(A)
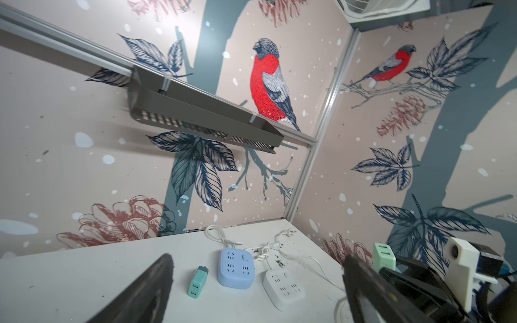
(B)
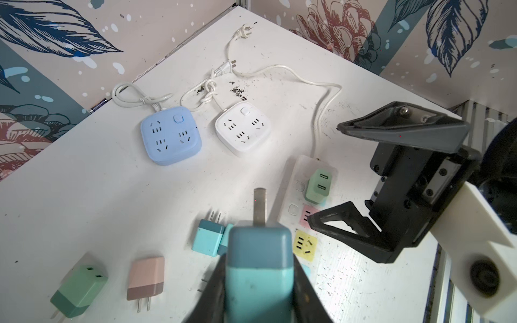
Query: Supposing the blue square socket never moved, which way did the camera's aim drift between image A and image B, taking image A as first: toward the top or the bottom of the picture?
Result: the bottom
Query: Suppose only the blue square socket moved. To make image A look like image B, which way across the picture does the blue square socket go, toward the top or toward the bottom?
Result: toward the top
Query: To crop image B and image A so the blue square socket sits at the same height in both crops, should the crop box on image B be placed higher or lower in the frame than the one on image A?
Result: higher
